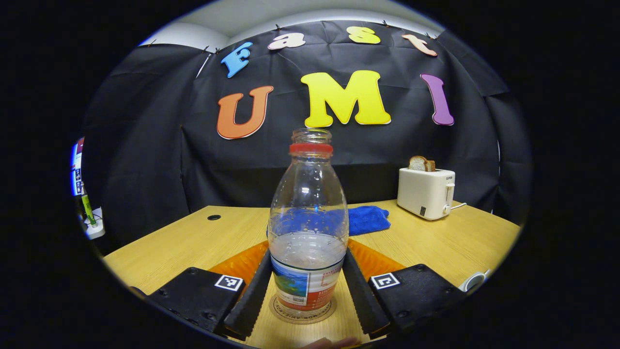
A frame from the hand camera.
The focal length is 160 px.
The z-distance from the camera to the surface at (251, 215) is 47.8 centimeters.
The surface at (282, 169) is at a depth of 55.5 centimeters.
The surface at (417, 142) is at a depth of 46.7 centimeters.
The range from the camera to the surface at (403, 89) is 44.9 centimeters.
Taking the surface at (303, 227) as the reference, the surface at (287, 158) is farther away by 45.4 centimeters.
